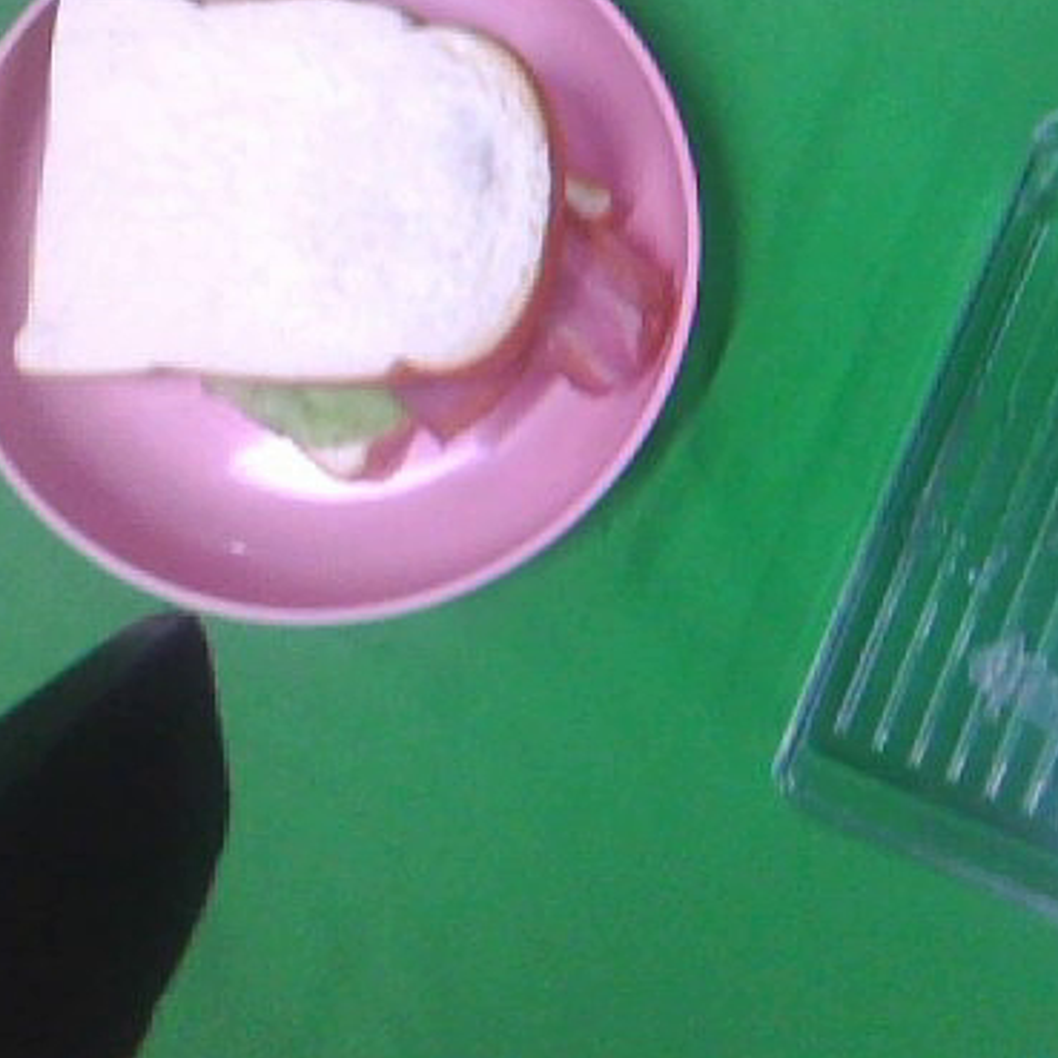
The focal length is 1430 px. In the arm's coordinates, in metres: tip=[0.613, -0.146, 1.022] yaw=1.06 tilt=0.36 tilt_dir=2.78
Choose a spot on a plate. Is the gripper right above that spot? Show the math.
Plate: at (147, 474)
Going straight down, the gripper lands at: (735, 423)
Offset right in the image ≈ -0.161 m
Offset up in the image ≈ -0.014 m
Image right, in the arm's axes = (cos(yaw), sin(yaw)) = (cos(1.06), sin(1.06)) = (0.489, 0.872)
Image up, in the arm's axes = (-sin(yaw), cos(yaw)) = (-0.872, 0.489)
Move = offset right · image right + offset up · image up = -0.161 · (0.489, 0.872) + (-0.014) · (-0.872, 0.489) = (-0.067, -0.147) m
Goal = tip + move = (0.613, -0.146) + (-0.067, -0.147) = (0.546, -0.293) m
Distance to move = √((-0.067)² + (-0.147)²) = 0.162 m
Lined up (within 0.02 m)? 0.162 ≥ 0.02, so no
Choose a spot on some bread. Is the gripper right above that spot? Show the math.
Bread: at (299, 187)
Going straight down, the gripper lands at: (735, 423)
Offset right in the image ≈ -0.107 m
Offset up in the image ≈ 0.062 m
Image right, in the arm's axes = (cos(yaw), sin(yaw)) = (cos(1.06), sin(1.06)) = (0.489, 0.872)
Image up, in the arm's axes = (-sin(yaw), cos(yaw)) = (-0.872, 0.489)
Move = offset right · image right + offset up · image up = -0.107 · (0.489, 0.872) + 0.062 · (-0.872, 0.489) = (-0.106, -0.063) m
Goal = tip + move = (0.613, -0.146) + (-0.106, -0.063) = (0.507, -0.209) m
Distance to move = √((-0.106)² + (-0.063)²) = 0.123 m
Lined up (within 0.02 m)? 0.123 ≥ 0.02, so no
